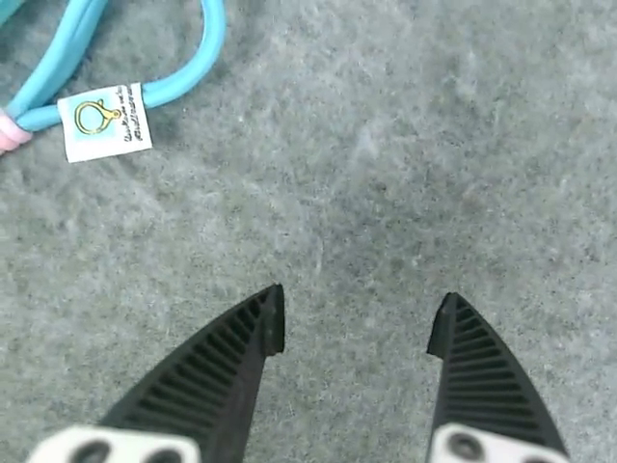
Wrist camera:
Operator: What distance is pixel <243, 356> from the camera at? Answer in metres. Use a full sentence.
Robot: In this image, the depth of pixel <243, 356> is roughly 0.10 m.
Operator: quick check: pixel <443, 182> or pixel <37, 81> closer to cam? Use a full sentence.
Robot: Between pixel <443, 182> and pixel <37, 81>, the lens is nearest to pixel <37, 81>.
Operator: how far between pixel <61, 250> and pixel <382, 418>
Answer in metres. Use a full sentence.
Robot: distance from pixel <61, 250> to pixel <382, 418> is roughly 0.15 m
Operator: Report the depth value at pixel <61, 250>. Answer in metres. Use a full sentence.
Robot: The camera's distance to pixel <61, 250> comes out to 0.17 m.
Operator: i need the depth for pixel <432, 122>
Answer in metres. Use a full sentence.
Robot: Pixel <432, 122> is at a depth of 0.19 m.
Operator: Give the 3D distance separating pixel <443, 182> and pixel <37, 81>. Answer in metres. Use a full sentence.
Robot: The estimated distance from pixel <37, 81> to pixel <443, 182> is 0.17 m.
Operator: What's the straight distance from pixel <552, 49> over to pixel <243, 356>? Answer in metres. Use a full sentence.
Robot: The segment joining pixel <552, 49> and pixel <243, 356> has a length of 0.19 m.
